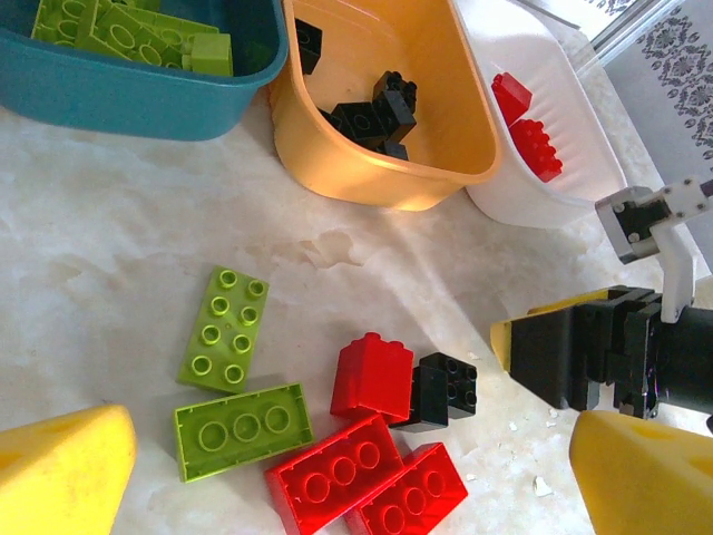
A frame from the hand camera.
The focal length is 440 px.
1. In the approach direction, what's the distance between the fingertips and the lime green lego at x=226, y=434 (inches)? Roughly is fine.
Moving straight along its axis, the tool tip reaches the level of the lime green lego at x=226, y=434 after 3 in.
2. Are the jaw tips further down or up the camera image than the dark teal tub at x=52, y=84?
In the camera image, the jaw tips appear further down.
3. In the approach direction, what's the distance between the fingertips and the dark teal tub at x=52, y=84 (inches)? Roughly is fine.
Moving straight along its axis, the tool tip reaches the level of the dark teal tub at x=52, y=84 after 6 in.
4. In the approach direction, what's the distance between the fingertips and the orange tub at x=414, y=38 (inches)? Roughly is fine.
Moving straight along its axis, the tool tip reaches the level of the orange tub at x=414, y=38 after 15 in.
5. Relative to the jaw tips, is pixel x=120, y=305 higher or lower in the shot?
Pixel x=120, y=305 is higher in the shot.
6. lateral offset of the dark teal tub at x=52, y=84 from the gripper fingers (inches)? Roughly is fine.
The lateral offset of the dark teal tub at x=52, y=84 from the gripper fingertips is 5 in left.
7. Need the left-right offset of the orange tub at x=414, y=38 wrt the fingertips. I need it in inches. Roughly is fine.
Laterally, the orange tub at x=414, y=38 lies away from the gripper tips by 2 in right.
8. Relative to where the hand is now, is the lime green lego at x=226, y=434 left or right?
For alignment with the lime green lego at x=226, y=434, the direction of travel is left.
